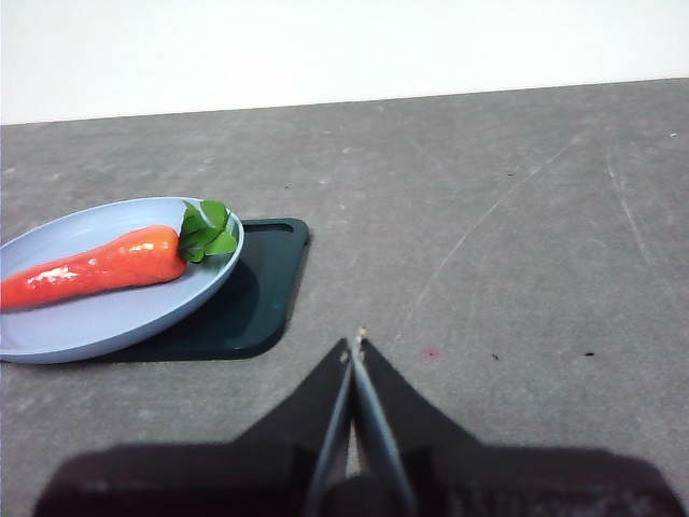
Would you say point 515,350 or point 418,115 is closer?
point 515,350

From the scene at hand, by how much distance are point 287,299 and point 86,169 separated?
0.402m

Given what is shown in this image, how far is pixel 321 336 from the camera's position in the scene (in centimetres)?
31.3

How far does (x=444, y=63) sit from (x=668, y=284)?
1.604ft

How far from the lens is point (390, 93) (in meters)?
0.729

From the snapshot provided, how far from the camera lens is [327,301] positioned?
1.120ft

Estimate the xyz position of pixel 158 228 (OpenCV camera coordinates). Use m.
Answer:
(-0.141, -0.020, 0.353)

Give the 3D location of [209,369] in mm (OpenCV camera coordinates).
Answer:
(-88, 69, 298)

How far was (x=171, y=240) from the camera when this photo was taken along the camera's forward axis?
13.66 inches

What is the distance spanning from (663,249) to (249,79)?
594 millimetres

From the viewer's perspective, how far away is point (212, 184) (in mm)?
525

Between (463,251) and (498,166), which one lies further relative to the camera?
(498,166)

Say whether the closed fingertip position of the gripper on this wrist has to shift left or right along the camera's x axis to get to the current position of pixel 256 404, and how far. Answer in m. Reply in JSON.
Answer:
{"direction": "left", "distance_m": 0.055}

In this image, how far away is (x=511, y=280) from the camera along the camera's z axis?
34.3 cm

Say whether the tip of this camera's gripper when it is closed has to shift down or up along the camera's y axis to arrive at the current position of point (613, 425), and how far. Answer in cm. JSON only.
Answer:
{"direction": "down", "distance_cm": 5.4}

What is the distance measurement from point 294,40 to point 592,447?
2.116 feet

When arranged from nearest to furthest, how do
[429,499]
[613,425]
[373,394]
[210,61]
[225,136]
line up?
[429,499] < [373,394] < [613,425] < [225,136] < [210,61]

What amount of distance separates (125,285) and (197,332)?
76mm

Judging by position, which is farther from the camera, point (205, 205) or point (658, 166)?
point (658, 166)

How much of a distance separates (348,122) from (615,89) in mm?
370

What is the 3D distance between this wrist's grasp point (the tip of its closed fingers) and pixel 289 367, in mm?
178

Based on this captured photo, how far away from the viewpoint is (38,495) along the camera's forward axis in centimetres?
23.7

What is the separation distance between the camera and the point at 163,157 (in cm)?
60.3

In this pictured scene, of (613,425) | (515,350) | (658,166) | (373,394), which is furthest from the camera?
(658,166)

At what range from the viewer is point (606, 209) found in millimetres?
410

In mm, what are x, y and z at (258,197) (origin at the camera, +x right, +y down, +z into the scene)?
(-95, -60, 489)

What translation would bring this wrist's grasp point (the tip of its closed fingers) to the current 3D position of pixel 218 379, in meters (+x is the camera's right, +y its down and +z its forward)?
(-0.082, 0.044, 0.167)
